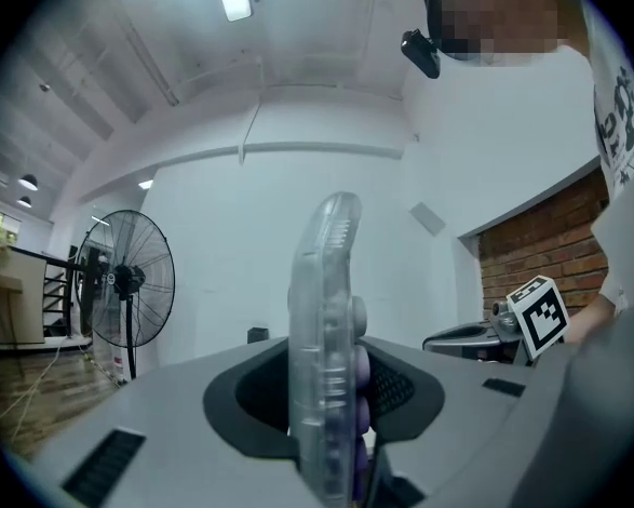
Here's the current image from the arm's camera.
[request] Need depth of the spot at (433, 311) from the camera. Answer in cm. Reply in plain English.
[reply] Relative to the camera, the spot at (433, 311) sits at a depth of 88.1 cm.
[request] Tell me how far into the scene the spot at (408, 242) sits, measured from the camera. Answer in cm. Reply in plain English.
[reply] Seen from the camera, the spot at (408, 242) lies at a depth of 99.5 cm.
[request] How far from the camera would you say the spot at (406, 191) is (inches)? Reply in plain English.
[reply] The distance from the camera to the spot at (406, 191) is 42.3 in.
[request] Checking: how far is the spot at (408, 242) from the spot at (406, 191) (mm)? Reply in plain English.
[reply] The real-world distance between the spot at (408, 242) and the spot at (406, 191) is approximately 398 mm.
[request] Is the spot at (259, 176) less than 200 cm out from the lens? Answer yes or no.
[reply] Yes
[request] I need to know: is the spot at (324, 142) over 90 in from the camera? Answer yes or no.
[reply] No
